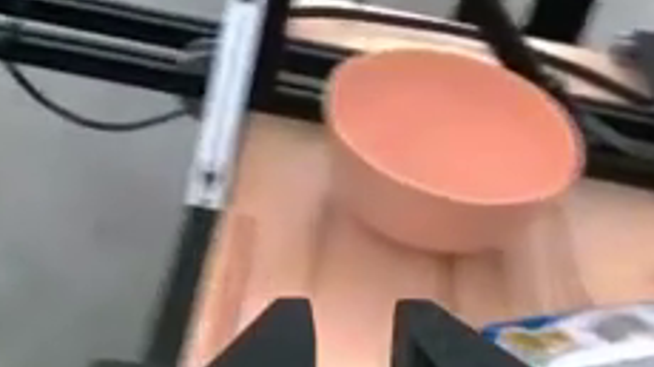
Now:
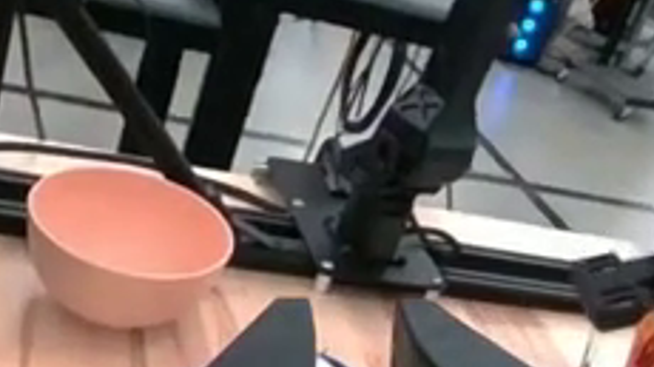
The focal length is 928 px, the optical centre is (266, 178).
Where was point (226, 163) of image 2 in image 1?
[577, 36]
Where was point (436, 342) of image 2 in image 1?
on the gripper
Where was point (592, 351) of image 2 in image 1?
out of view
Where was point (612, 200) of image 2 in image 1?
out of view
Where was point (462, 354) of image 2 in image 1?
on the gripper
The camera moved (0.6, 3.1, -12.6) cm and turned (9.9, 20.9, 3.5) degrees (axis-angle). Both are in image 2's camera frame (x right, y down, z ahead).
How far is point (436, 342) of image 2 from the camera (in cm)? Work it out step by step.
In image 1: it moves with the camera, so can't triangulate
Depth ≈ 9.1 cm
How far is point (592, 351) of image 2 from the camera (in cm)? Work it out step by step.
In image 1: out of view, so can't triangulate
Depth ≈ 81.1 cm
